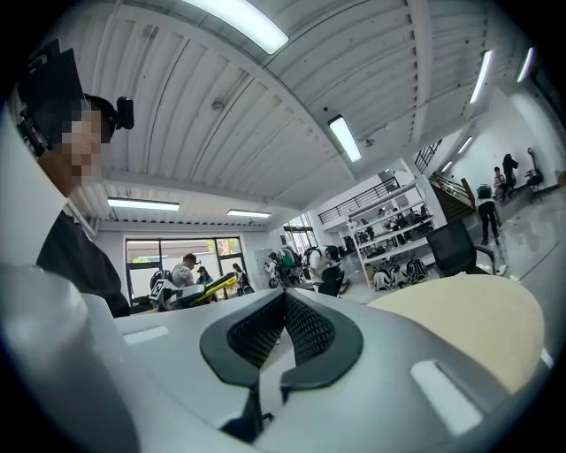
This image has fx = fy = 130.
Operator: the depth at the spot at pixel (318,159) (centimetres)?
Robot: 244.6cm
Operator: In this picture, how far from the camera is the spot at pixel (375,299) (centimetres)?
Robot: 199.5cm
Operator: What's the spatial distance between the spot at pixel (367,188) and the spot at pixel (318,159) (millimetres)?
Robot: 7403mm
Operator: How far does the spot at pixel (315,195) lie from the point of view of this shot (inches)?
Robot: 160.8in
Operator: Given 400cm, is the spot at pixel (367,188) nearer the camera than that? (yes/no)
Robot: No
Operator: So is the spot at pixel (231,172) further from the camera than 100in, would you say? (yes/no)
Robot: No
